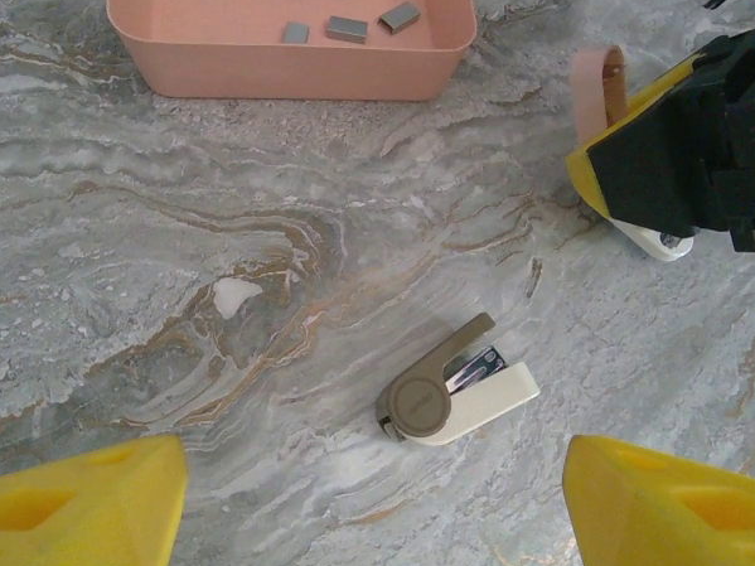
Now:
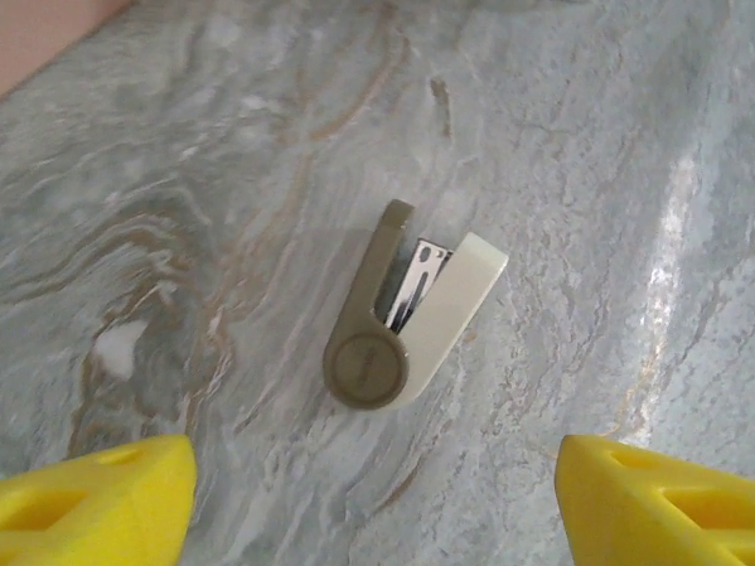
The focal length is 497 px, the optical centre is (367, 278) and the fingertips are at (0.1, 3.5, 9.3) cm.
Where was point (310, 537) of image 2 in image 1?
[289, 514]
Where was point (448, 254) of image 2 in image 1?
[503, 366]
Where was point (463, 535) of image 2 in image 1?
out of view
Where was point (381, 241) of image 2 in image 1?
[469, 331]
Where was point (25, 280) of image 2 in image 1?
[196, 211]
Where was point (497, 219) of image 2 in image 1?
[534, 368]
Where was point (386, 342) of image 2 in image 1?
[441, 395]
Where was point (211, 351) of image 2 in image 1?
[296, 336]
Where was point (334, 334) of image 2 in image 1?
[410, 370]
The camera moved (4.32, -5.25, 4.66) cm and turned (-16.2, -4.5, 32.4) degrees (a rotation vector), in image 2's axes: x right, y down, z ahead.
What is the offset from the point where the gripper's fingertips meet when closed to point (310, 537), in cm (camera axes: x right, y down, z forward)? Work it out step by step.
In image 1: (289, 514)
Lens distortion: small
With the camera's turn undone = (289, 514) rotated by (16.2, 4.5, -32.4) degrees = (421, 359)
Parallax in y = 359 - 537 = -178 px
Pixels from centre = 359 - 278 = 81 px
Depth = (focal length * move down - pixels from centre * move ahead) / parallax = (497 * (-5.25) - 81 * 4.66) / (-178) = (-2609.25 - 377.46) / (-178) = -2986.71 / (-178) = 16.8 cm
Right of the camera ≈ -2.0 cm
Down from the camera ≈ 8.9 cm
From the fingertips = (right, down, depth) - fingertips = (-2.0, 8.9, 16.8) - (0.1, 3.5, 9.3) = (-2.1, 5.4, 7.5) cm
Would the fingertips close on that exact spot? no
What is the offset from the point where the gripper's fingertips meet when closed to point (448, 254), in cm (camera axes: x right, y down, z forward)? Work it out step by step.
In image 1: (503, 366)
Lens distortion: small
With the camera's turn undone = (503, 366) rotated by (16.2, 4.5, -32.4) degrees = (534, 131)
Parallax in y = 131 - 254 = -123 px
Pixels from centre = 131 - 278 = -147 px
Depth = (focal length * move down - pixels from centre * move ahead) / parallax = (497 * (-5.25) - (-147) * 4.66) / (-123) = (-2609.25 - (-685.02)) / (-123) = -1924.23 / (-123) = 15.6 cm
Right of the camera = (x - centre x) * depth / focal length = (448 - 367) * 15.6 / 497 = 2.5 cm
Down from the camera = (y - centre y) * depth / focal length = (254 - 278) * 15.6 / 497 = -0.8 cm
From the fingertips = (right, down, depth) - fingertips = (2.5, -0.8, 15.6) - (0.1, 3.5, 9.3) = (2.4, -4.3, 6.3) cm
Would the fingertips close on that exact spot? no
